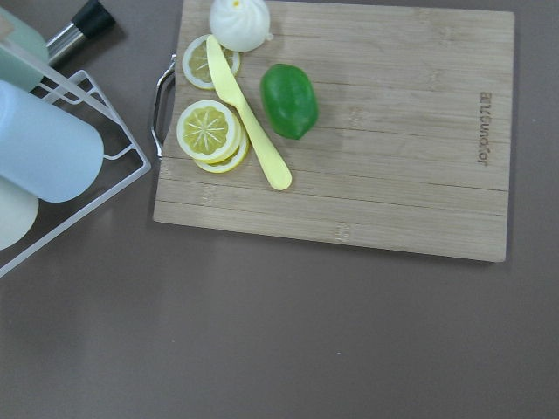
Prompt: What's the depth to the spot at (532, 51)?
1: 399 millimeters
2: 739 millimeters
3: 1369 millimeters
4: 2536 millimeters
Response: 1

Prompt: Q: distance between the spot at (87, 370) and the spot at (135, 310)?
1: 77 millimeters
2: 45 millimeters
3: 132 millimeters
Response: 1

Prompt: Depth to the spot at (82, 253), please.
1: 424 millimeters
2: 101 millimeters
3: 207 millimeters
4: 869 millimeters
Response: 1

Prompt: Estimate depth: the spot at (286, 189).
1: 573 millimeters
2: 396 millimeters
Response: 2

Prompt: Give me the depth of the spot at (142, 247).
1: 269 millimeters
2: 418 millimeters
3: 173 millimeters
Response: 2

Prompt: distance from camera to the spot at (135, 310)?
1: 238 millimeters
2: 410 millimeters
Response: 2

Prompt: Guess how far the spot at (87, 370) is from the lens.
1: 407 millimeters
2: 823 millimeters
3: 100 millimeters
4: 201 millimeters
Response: 1

